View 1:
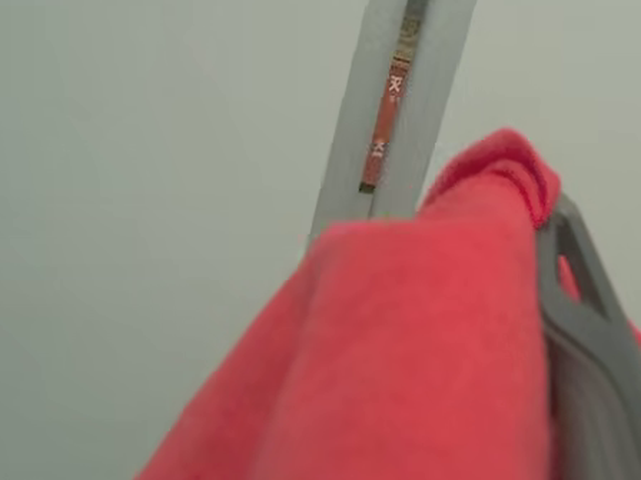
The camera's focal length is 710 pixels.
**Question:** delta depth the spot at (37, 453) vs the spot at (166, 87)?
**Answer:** 9 cm

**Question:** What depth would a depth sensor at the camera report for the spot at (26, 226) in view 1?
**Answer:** 56 cm

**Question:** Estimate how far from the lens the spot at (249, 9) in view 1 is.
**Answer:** 53 cm

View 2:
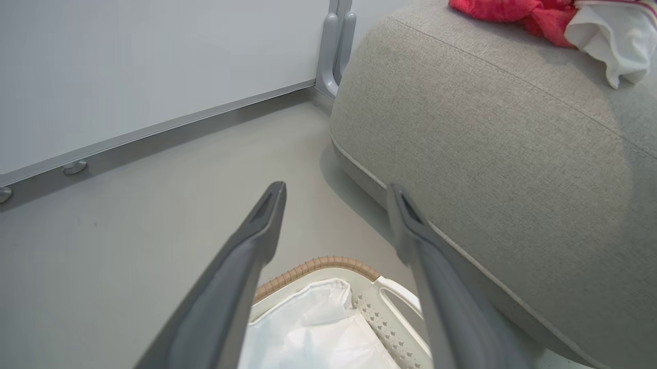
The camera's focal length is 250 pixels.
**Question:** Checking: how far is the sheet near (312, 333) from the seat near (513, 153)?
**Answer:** 30 cm

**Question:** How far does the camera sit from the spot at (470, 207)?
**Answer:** 31 cm

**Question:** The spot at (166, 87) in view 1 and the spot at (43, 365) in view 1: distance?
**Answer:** 23 cm

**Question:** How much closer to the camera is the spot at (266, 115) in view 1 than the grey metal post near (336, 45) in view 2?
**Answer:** 8 cm

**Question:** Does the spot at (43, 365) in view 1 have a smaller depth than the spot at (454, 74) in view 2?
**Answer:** No

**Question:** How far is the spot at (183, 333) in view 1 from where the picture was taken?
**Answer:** 62 cm

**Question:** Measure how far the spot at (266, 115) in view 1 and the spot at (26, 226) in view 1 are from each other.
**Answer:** 18 cm

